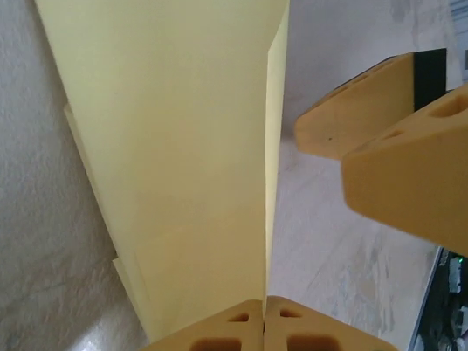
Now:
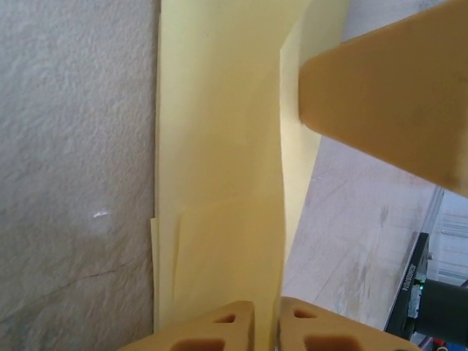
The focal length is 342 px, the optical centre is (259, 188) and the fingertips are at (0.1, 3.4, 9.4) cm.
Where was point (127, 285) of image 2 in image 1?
[80, 293]
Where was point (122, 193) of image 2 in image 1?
[59, 221]
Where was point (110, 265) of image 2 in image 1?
[59, 279]
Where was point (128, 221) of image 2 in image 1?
[70, 242]
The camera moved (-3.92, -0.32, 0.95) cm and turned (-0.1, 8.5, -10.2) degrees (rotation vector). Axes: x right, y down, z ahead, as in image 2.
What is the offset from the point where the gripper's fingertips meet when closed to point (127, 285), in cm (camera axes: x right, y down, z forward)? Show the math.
In image 1: (80, 293)
Lens distortion: small
With the camera's turn undone = (80, 293) rotated by (0.1, -8.5, 10.2) degrees = (-8, 261)
Shift in x = -8 - 127 = -135 px
Pixels from centre = -8 - 259 = -267 px
Depth = (focal length · move right - pixels from centre · move ahead) / shift = (342 · (-3.92) - (-267) · 0.95) / (-135) = (-1340.64 - (-253.65)) / (-135) = -1086.99 / (-135) = 8.1 cm
Right of the camera = (x - centre x) · depth / focal length = (127 - 259) · 8.1 / 342 = -3.1 cm
Down from the camera = (y - centre y) · depth / focal length = (285 - 188) · 8.1 / 342 = 2.3 cm
From the fingertips = (right, down, depth) - fingertips = (-3.1, 2.3, 8.1) - (0.1, 3.4, 9.4) = (-3.2, -1.1, -1.3) cm
Would the fingertips close on that exact spot? maybe
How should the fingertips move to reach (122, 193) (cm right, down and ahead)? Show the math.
In image 1: (59, 221)
Lens distortion: small
With the camera's turn undone = (59, 221) rotated by (0.1, -8.5, 10.2) degrees = (-19, 179)
Shift in x = -19 - 122 = -141 px
Pixels from centre = -19 - 259 = -278 px
Depth = (focal length · move right - pixels from centre · move ahead) / shift = (342 · (-3.92) - (-278) · 0.95) / (-141) = (-1340.64 - (-264.1)) / (-141) = -1076.54 / (-141) = 7.6 cm
Right of the camera = (x - centre x) · depth / focal length = (122 - 259) · 7.6 / 342 = -3.0 cm
Down from the camera = (y - centre y) · depth / focal length = (193 - 188) · 7.6 / 342 = 0.1 cm
From the fingertips = (right, down, depth) - fingertips = (-3.0, 0.1, 7.6) - (0.1, 3.4, 9.4) = (-3.1, -3.3, -1.8) cm
Would the fingertips close on that exact spot? no
